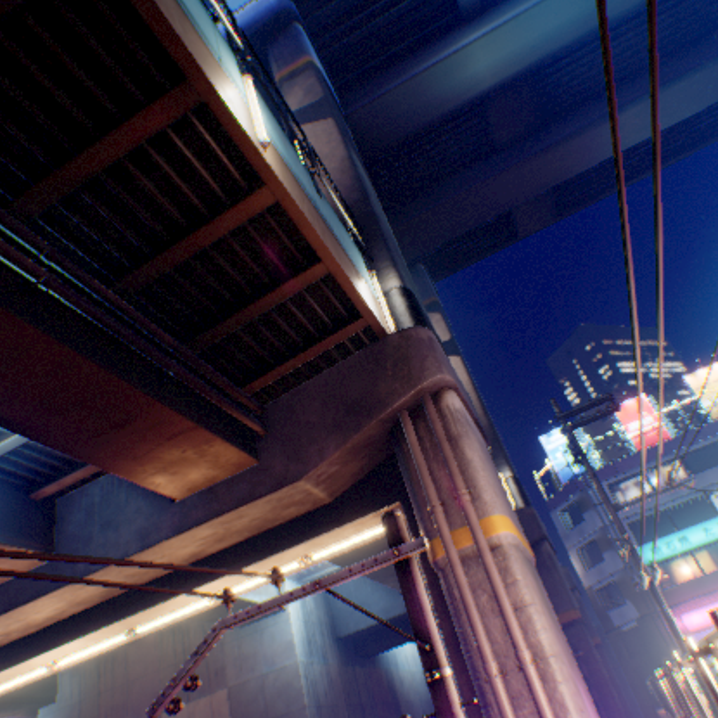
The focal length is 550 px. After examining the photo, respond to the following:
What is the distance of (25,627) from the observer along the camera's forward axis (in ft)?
43.2

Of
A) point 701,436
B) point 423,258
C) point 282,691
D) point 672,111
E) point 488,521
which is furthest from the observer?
point 701,436

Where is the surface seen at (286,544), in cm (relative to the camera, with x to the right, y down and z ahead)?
(-156, 404, 1181)

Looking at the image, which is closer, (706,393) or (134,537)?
(134,537)

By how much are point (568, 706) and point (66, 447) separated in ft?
29.5

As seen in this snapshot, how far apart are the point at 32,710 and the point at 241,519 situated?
63.8 ft

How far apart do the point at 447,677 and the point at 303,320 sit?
306 inches

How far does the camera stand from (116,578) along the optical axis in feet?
40.3

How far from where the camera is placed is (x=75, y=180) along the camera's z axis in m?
7.49

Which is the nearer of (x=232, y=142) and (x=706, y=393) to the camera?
(x=232, y=142)

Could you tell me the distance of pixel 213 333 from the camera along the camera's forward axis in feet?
33.3

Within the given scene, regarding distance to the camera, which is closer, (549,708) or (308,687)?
(549,708)

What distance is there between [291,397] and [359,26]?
18001 millimetres

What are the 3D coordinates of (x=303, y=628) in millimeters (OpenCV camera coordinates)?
(-2093, 10367, 20597)

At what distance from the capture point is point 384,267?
13.4m

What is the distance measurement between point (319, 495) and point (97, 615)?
21.0ft

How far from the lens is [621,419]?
139 feet

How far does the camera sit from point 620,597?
36207mm

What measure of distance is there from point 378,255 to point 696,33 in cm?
2359

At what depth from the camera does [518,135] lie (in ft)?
92.0

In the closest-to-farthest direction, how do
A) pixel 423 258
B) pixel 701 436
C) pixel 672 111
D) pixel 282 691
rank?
pixel 282 691 → pixel 672 111 → pixel 423 258 → pixel 701 436

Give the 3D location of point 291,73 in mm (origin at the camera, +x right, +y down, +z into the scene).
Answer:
(-2228, -9521, 19423)

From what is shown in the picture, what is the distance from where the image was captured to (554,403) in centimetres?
1702
